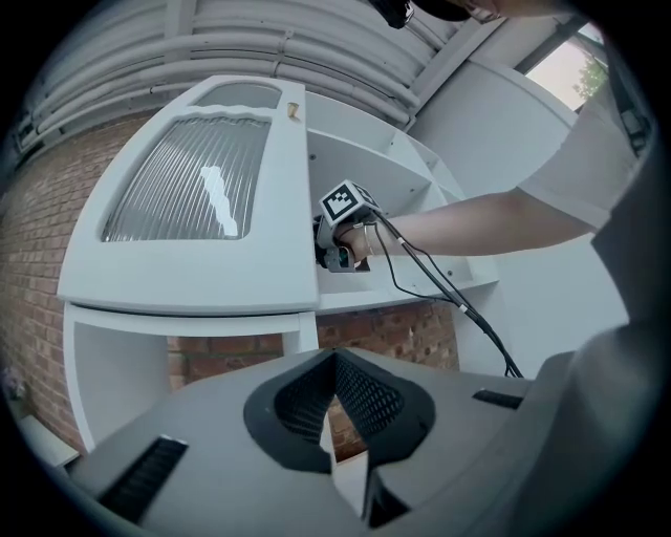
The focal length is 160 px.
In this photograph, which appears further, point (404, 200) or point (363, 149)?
point (404, 200)

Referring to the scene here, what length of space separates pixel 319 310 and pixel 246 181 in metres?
0.16

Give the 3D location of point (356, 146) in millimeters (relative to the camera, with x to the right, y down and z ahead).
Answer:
(46, -265, 292)

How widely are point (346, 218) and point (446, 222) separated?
15.2 cm

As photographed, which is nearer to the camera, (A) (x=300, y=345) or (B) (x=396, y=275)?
(A) (x=300, y=345)

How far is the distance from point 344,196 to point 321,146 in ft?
0.48

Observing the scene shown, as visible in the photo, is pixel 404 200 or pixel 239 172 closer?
pixel 239 172

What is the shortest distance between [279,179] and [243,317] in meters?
0.15

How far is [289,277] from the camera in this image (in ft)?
0.43

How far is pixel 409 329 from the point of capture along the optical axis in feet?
1.94

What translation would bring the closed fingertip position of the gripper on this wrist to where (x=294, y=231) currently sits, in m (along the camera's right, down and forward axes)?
(-0.048, -0.089, 0.037)

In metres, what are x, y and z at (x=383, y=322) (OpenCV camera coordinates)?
(0.174, 0.197, 0.550)

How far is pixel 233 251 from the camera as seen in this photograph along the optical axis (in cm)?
12.1

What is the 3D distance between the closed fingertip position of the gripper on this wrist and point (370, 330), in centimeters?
45.3

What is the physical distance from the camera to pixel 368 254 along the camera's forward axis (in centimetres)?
27.0

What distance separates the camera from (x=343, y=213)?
24.9 centimetres

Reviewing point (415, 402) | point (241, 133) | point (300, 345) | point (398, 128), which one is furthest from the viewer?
point (398, 128)

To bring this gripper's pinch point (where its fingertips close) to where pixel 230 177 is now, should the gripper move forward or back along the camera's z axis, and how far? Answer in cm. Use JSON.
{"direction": "forward", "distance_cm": 3.7}

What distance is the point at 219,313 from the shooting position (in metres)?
0.11

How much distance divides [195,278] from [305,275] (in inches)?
3.61

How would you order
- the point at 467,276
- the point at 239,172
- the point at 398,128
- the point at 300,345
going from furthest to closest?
1. the point at 398,128
2. the point at 467,276
3. the point at 239,172
4. the point at 300,345

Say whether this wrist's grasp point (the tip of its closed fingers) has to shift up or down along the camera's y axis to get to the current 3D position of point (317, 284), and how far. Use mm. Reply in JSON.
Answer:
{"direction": "up", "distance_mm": 39}

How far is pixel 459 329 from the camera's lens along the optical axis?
0.58m

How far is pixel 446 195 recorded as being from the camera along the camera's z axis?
1.508ft

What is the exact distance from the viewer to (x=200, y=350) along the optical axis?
0.30m

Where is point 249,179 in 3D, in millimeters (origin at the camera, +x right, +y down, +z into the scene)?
(-98, -100, 152)

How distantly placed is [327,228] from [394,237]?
11.1 cm
